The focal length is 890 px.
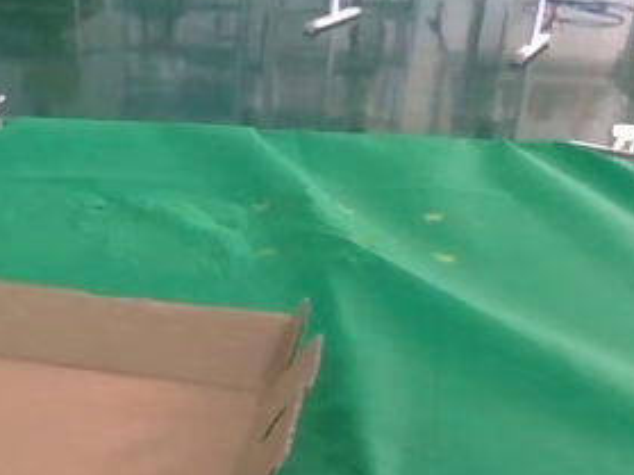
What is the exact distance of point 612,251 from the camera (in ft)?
1.80

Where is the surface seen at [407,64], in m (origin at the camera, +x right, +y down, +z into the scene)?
(0.302, -0.591, 3.257)

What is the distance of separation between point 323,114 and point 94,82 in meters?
0.79

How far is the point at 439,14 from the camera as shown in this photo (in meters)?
3.81

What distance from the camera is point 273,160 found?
655 mm

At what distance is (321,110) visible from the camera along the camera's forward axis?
2863 mm

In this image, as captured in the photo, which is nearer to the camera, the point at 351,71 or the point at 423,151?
the point at 423,151

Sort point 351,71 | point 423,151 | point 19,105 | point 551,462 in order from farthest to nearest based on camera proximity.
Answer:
point 351,71
point 19,105
point 423,151
point 551,462

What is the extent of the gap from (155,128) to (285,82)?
7.812 feet

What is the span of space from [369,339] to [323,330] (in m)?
0.02

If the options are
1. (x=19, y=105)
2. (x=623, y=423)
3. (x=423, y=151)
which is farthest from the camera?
(x=19, y=105)

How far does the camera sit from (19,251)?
521 millimetres

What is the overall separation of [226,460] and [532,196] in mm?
346

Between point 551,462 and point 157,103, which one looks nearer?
point 551,462

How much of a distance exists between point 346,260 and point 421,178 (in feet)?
0.46

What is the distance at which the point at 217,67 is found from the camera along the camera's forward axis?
10.368ft

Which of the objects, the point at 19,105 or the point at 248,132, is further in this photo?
the point at 19,105

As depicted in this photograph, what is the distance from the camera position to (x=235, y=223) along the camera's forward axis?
56.3cm

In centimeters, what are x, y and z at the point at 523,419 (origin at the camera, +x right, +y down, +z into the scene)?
(8.9, 8.0, 39.9)

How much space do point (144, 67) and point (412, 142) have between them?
2571 mm

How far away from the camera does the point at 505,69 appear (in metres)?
3.27

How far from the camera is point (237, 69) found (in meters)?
3.15

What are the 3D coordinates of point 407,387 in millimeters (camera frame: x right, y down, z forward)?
(41, 69, 414)
